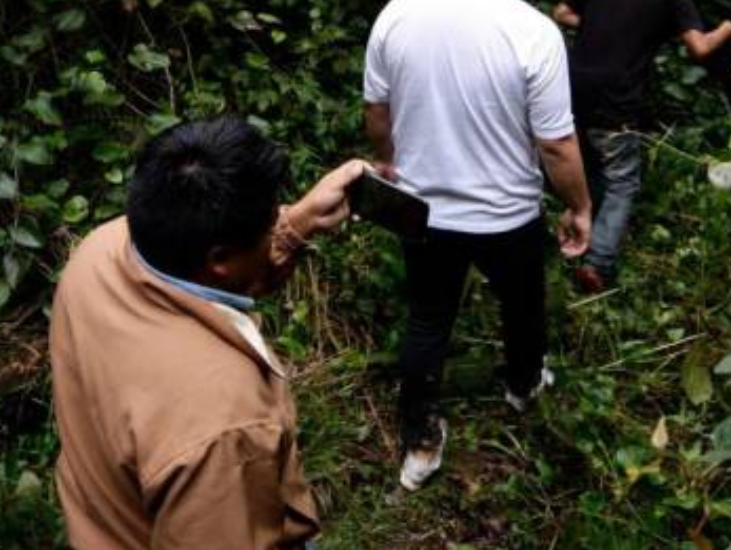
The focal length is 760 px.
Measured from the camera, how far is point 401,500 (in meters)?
3.04

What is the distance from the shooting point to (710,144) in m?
4.46

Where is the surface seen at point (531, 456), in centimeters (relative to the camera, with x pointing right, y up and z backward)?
(67, -71, -310)

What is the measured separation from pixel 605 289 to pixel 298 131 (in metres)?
1.79

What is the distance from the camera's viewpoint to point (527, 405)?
10.5ft

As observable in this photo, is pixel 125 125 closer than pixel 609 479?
No

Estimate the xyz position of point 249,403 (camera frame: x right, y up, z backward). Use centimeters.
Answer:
(-19, -21, -145)

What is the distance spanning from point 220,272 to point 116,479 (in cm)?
42

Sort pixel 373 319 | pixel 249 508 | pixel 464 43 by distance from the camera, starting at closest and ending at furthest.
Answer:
pixel 249 508 → pixel 464 43 → pixel 373 319

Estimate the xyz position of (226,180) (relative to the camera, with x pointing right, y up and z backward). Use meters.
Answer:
(-0.25, 0.18, -1.47)

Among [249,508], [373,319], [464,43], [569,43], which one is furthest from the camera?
[569,43]

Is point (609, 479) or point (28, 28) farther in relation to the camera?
point (28, 28)

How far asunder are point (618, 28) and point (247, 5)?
213 cm

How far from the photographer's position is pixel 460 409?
10.9 ft

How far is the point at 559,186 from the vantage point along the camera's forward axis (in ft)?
8.85

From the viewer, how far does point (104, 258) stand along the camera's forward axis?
5.48 feet

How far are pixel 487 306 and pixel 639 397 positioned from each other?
2.80 ft

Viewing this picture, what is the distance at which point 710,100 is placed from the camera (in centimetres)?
465

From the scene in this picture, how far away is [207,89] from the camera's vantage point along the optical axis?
395 centimetres

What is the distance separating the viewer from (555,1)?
4565 mm

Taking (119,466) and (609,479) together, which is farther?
(609,479)

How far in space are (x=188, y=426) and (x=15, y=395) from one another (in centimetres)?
192

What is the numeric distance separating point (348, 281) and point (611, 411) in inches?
52.4
